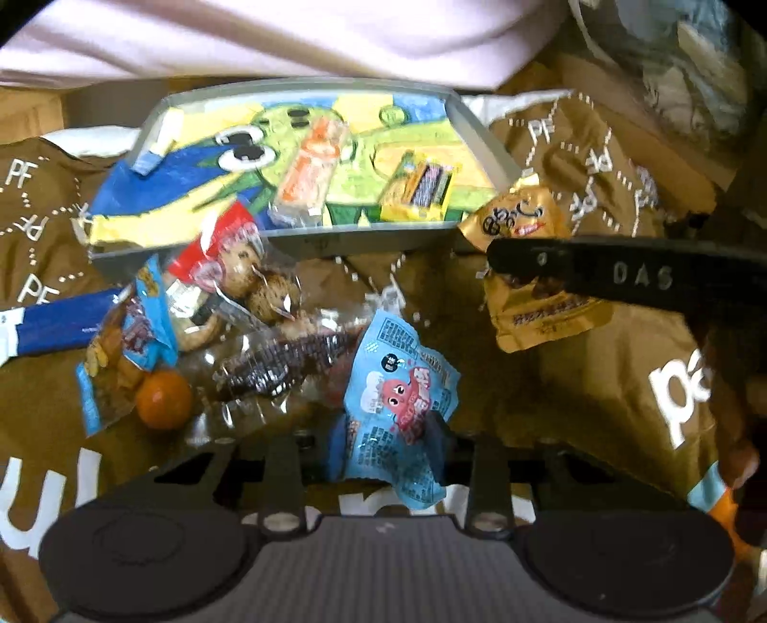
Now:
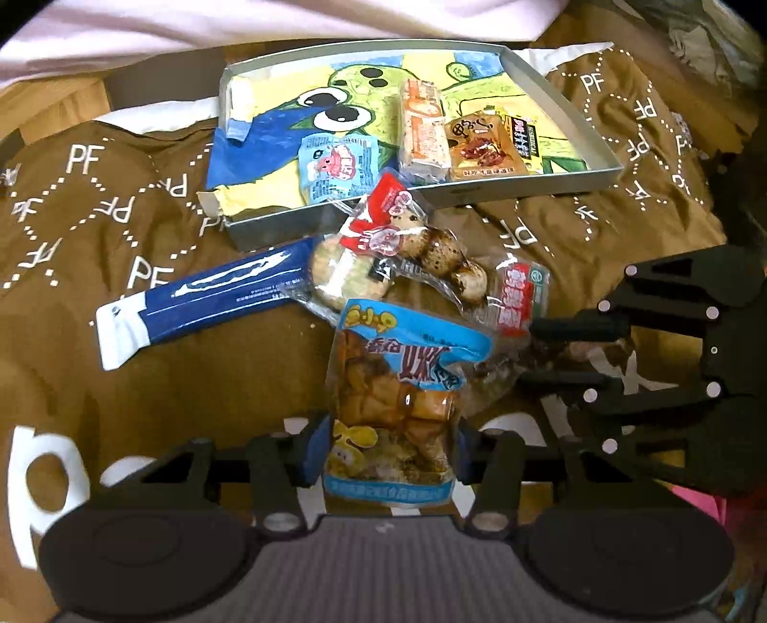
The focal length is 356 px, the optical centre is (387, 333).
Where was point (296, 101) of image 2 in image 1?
[214, 138]
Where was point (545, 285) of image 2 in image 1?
hidden
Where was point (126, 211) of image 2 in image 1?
[38, 230]
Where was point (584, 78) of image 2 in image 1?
[532, 125]
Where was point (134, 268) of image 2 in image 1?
[27, 284]
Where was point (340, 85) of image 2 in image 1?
[261, 123]
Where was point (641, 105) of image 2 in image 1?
[595, 155]
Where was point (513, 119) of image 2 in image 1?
[429, 164]
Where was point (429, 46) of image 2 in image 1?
[367, 88]
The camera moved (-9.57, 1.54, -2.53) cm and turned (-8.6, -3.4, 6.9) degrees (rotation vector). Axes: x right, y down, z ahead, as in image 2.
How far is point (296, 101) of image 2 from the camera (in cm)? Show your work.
In image 1: (214, 138)
Lens distortion: too large to triangulate
Estimated depth ≈ 30.5 cm
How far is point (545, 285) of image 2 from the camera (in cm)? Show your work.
In image 1: hidden, so can't triangulate
Estimated depth ≈ 24.8 cm
